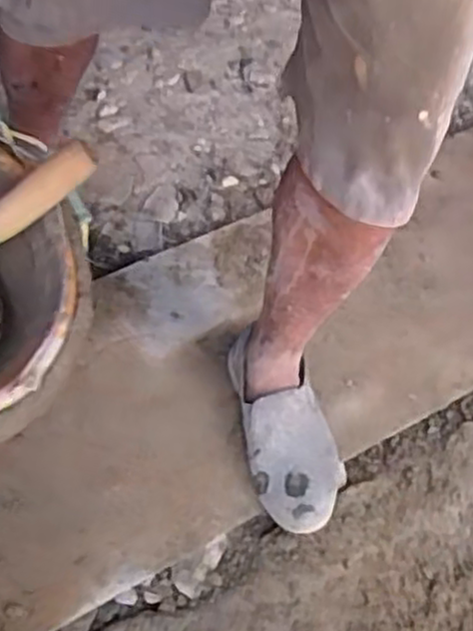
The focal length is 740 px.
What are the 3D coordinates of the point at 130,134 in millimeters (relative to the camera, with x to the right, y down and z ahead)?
(-173, -288, 1188)

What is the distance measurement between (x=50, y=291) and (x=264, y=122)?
0.691m

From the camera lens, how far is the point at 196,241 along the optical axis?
1.081m

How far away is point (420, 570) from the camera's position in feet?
2.894

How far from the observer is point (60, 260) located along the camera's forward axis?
2.102 feet

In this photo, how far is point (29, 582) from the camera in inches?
30.86

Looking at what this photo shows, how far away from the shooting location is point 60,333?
0.637 metres

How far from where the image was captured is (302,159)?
2.161 ft

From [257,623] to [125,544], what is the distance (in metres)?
0.173

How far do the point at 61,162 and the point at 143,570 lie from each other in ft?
1.559

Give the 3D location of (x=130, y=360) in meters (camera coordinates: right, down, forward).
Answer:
(-0.141, 0.061, 0.959)

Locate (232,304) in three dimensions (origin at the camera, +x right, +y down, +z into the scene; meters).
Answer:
(-0.008, -0.014, 1.028)

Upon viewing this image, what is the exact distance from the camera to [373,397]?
0.962 metres

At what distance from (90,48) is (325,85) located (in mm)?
389

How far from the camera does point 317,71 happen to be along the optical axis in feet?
1.945

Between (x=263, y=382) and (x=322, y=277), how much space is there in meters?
0.183

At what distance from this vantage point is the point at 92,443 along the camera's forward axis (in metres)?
0.885

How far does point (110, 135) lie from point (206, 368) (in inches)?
17.69
